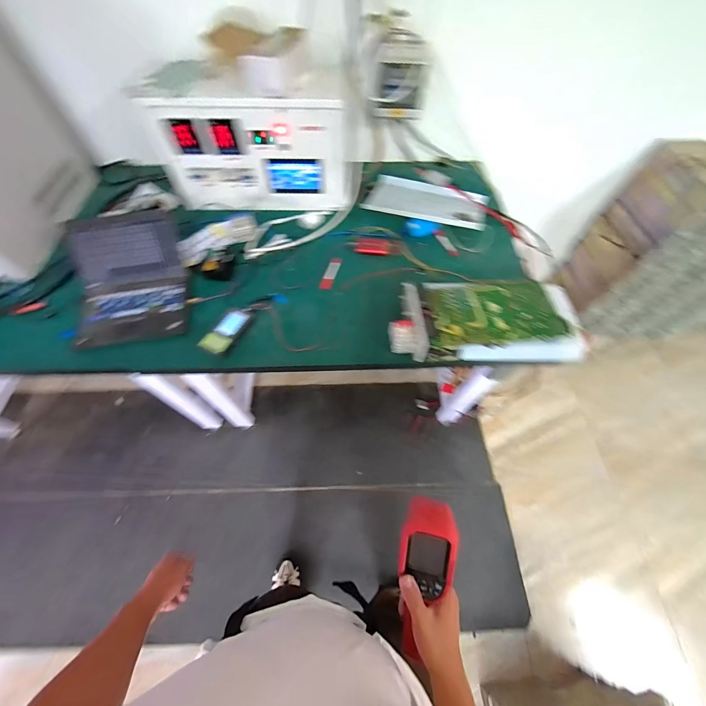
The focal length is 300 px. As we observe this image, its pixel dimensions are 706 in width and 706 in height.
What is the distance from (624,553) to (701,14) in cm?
230.8

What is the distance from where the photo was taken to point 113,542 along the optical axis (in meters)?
1.367

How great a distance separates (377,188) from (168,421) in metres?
1.489

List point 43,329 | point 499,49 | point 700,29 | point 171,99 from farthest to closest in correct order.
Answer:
1. point 499,49
2. point 700,29
3. point 43,329
4. point 171,99

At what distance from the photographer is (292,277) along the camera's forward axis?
98.4 centimetres

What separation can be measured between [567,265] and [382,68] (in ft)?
4.681

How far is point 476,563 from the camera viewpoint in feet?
4.252

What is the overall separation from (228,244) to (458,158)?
1.053 metres

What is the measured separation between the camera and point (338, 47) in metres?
0.918

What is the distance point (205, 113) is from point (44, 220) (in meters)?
0.724

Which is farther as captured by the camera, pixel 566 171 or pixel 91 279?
pixel 566 171

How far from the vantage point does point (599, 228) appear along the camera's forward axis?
1.537 m

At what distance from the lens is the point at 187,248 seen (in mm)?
1044

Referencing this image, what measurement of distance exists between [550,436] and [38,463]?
252.0cm

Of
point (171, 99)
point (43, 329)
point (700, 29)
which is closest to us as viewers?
point (171, 99)

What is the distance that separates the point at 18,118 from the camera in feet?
3.083

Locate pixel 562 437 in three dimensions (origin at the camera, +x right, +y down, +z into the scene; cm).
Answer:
(103.2, 41.5, 149.1)

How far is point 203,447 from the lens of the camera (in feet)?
4.985

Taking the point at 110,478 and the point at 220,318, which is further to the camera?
the point at 110,478

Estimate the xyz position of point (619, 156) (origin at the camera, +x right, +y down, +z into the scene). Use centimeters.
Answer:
(131.2, -96.6, 148.8)

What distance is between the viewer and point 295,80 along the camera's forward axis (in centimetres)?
86.8

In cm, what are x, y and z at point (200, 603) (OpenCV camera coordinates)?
(-59.6, 97.5, 117.9)

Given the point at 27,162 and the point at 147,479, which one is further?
the point at 147,479
